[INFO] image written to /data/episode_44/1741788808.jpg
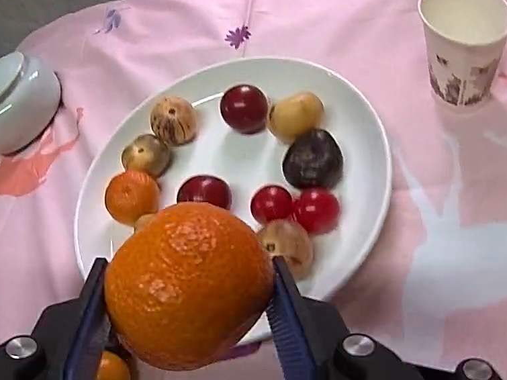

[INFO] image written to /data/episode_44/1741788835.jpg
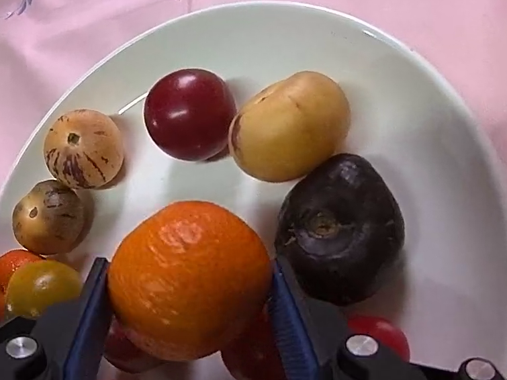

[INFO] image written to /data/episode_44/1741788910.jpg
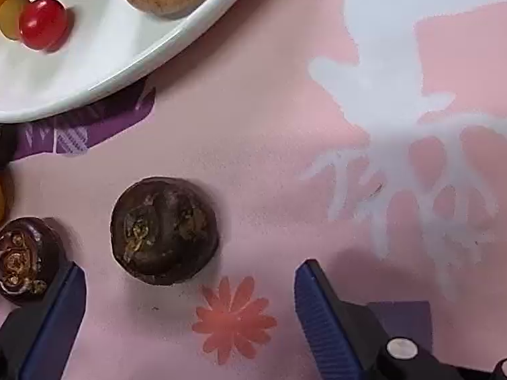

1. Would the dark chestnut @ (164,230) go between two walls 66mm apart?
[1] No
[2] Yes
[2] Yes
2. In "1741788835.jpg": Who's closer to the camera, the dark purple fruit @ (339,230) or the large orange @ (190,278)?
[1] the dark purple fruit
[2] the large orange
[2] the large orange
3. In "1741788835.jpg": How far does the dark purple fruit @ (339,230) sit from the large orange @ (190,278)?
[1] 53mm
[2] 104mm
[1] 53mm
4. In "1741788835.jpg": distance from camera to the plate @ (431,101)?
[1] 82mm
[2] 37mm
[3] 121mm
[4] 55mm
[3] 121mm
